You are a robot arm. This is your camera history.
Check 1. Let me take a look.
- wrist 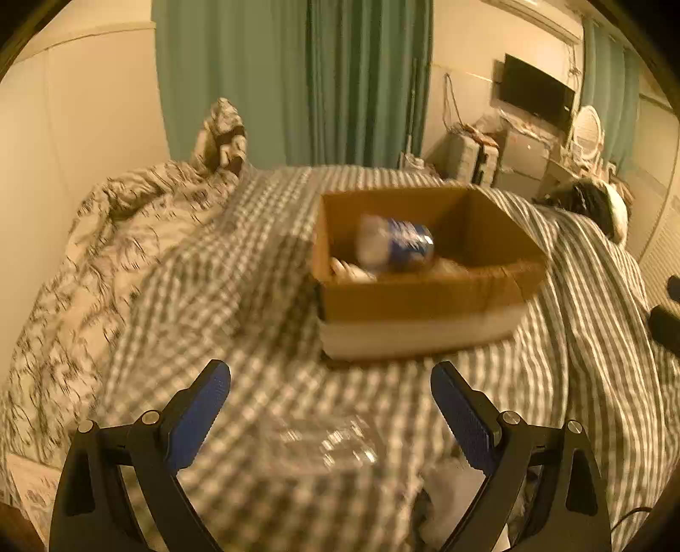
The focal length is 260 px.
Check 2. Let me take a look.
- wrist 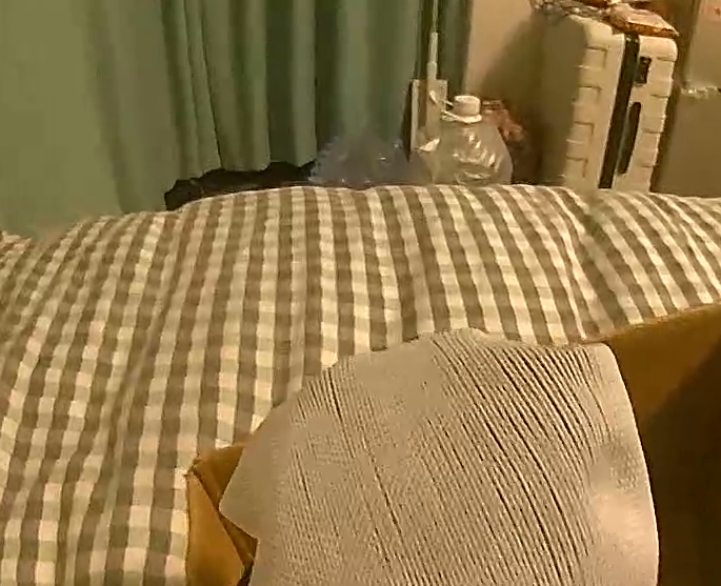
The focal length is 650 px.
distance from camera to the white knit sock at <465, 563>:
78 mm.
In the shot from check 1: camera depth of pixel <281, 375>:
236 mm.
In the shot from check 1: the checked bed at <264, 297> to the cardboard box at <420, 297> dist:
204 mm.
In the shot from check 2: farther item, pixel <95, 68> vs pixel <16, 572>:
Pixel <95, 68>.
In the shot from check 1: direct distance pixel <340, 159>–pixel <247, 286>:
2060 mm.
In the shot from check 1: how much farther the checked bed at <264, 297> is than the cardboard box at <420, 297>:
139 mm.
